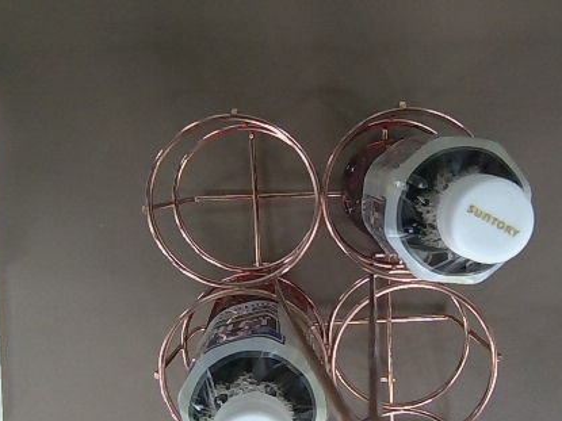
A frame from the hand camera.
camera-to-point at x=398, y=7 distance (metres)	0.42
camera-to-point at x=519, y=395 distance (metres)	0.42
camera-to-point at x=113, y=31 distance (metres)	0.44
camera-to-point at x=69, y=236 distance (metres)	0.45
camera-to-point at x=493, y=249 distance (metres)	0.21
